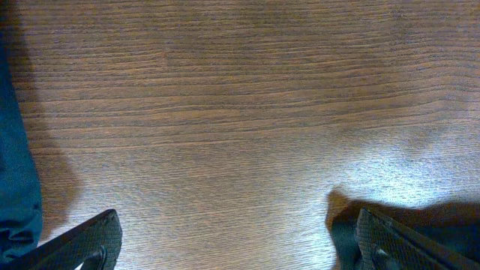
<question>How far should the hand move laterally to line up with the navy garment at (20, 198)?</question>
<answer>5.3 inches left</answer>
<question>Along the approach direction, how far is the navy garment past the fingertips?</question>
<answer>1.8 inches</answer>
